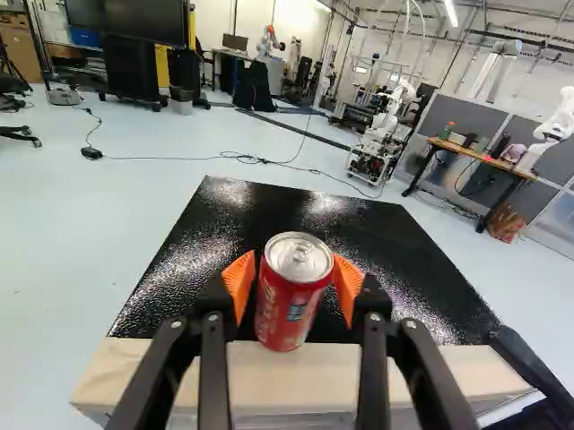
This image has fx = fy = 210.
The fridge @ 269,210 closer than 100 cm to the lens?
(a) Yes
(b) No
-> a
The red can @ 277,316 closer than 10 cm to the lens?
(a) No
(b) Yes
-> a
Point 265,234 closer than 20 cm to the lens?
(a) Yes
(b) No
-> b
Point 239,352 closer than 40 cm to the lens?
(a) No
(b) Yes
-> b
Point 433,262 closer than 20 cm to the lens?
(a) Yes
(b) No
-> b
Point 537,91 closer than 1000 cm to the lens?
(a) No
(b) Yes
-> b
